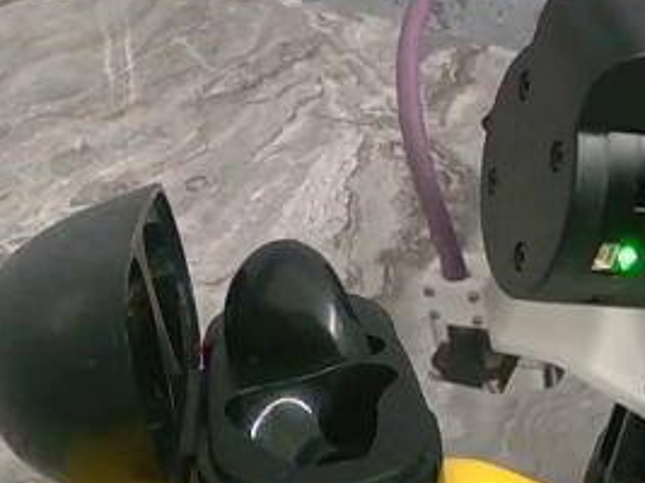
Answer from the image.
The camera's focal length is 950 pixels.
1. I'd like the distance from the camera to the spot at (242, 252). Answer in a sentence.
It's 489 mm away.
2. Which one's further back, the spot at (218, 235) or the spot at (269, 334)? Tell me briefly.
Looks like the spot at (218, 235).
3. Measure the straight-line distance from the spot at (269, 334) to the spot at (242, 252). Tell me briefly.
~398 mm
4. What distance separates the spot at (428, 307) from the camera? Tell me briefly.
Maybe 286 mm.
5. Range to the spot at (515, 450)? Answer in a sentence.
I'd say 399 mm.
6. what is distance of the spot at (208, 460) to the camera
Answer in a sentence.
It's roughly 79 mm from the lens.
7. Give me the range from the camera to the spot at (300, 291). Tell me briefly.
Roughly 95 mm.
